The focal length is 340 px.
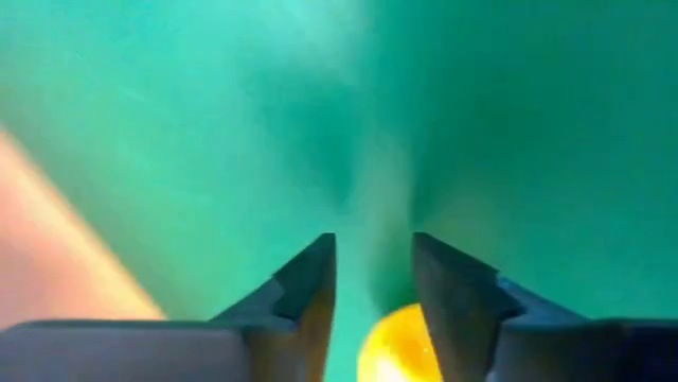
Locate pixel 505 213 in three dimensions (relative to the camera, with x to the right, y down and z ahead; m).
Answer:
(0.053, 0.006, 0.111)

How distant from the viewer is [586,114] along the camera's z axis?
0.09 meters

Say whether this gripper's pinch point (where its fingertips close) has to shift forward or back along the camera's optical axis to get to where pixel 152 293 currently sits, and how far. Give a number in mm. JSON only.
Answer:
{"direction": "forward", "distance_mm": 44}

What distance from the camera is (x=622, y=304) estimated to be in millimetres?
125

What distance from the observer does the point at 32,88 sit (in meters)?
0.11

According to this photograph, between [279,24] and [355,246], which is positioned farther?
[355,246]

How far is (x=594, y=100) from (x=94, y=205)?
6.65 inches

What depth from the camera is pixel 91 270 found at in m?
0.15

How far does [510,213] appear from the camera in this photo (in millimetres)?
111

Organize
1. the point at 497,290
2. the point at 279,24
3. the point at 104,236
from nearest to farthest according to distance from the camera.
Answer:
the point at 497,290 → the point at 279,24 → the point at 104,236

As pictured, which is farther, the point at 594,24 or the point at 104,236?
the point at 104,236

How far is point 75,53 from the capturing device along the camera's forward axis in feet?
0.33

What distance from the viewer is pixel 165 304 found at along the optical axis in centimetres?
15.7

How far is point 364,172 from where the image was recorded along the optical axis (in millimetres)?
110

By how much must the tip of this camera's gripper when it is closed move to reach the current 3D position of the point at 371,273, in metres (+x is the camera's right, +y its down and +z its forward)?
(0.001, 0.011, 0.022)

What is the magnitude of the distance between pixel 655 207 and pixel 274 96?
11.9 cm

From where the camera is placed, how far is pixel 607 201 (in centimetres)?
10.4

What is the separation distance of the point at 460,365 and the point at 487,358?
0.55 inches

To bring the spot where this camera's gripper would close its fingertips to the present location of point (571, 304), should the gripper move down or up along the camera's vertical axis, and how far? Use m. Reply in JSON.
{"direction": "down", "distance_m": 0.022}

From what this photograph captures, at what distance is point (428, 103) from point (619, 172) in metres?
0.06

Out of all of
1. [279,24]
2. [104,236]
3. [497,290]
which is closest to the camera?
[497,290]

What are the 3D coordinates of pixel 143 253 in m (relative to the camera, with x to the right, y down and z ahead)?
(-0.082, 0.024, 0.141)

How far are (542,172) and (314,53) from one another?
75 mm

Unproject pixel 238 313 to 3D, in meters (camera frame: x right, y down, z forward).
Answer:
(-0.018, 0.021, 0.060)

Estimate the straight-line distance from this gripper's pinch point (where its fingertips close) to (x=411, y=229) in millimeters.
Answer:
19

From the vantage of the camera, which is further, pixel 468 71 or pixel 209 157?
pixel 209 157

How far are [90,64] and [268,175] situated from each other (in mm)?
62
